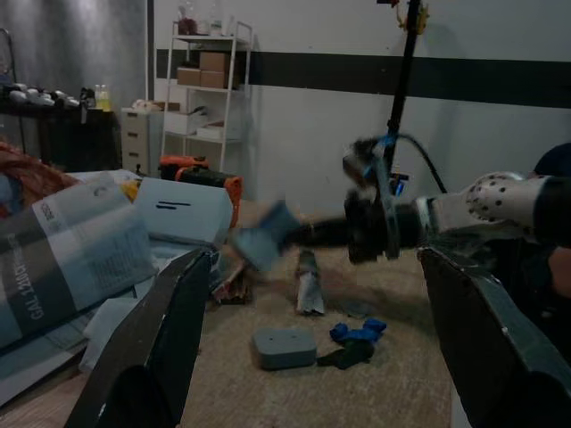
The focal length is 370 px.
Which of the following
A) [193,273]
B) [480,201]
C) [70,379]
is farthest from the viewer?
[480,201]

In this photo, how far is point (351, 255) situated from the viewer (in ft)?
1.238

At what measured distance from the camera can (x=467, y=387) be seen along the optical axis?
8.0 centimetres

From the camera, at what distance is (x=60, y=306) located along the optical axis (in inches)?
10.72

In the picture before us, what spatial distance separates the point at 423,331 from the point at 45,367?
0.297m

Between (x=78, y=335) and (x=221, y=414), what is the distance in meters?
0.131

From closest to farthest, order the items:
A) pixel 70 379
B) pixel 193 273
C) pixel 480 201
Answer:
1. pixel 193 273
2. pixel 70 379
3. pixel 480 201

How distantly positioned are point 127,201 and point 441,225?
0.296 m

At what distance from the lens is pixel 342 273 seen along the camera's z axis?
42.2 centimetres

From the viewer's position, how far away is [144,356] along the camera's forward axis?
6.6 centimetres

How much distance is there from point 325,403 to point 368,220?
181 mm

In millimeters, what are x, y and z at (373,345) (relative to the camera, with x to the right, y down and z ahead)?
(68, 110, 297)

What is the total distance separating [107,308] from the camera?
0.840 feet

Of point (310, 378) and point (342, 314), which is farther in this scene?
point (342, 314)

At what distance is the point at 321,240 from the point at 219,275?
0.111 metres

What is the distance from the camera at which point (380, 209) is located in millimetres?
362

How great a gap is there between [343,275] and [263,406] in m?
0.208

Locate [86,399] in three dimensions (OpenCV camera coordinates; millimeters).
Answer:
(-34, 32, 61)

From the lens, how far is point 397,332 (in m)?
0.324

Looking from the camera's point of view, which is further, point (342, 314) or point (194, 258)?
point (342, 314)

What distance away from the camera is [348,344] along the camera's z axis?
29.4 centimetres

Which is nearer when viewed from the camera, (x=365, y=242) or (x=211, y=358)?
(x=211, y=358)

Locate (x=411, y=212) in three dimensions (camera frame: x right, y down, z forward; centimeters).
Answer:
(12.2, 0.2, 36.6)
